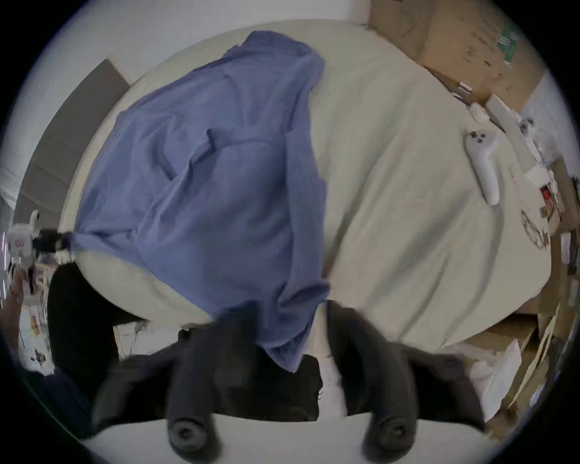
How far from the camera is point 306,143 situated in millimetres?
157

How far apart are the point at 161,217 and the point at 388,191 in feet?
0.74

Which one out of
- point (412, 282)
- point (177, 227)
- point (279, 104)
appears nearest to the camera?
point (412, 282)

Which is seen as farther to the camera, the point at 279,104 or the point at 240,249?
the point at 279,104

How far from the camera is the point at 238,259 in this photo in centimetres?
13.8

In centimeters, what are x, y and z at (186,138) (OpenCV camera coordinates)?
(-13.6, -12.3, 17.7)

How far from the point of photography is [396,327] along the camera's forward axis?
115 mm

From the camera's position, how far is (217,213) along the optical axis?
14.6cm

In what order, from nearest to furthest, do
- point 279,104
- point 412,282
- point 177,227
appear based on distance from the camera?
point 412,282, point 177,227, point 279,104

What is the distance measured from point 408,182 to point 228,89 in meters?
0.27

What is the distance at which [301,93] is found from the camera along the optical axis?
0.17m

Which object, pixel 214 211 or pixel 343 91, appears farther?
pixel 343 91

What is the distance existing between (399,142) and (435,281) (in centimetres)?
15.2

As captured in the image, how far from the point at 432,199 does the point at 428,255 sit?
59 mm

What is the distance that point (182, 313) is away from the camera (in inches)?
5.47

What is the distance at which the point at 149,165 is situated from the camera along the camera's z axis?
173mm

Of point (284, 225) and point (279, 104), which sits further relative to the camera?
point (279, 104)

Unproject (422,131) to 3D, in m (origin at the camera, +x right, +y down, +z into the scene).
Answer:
(0.172, -0.131, 0.153)

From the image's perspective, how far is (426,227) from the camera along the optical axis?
0.426 ft

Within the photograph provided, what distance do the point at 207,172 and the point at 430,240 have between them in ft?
0.76

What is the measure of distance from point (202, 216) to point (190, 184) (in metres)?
0.04

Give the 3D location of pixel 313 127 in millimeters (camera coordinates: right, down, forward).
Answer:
(26, -114, 165)

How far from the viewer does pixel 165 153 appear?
179 mm
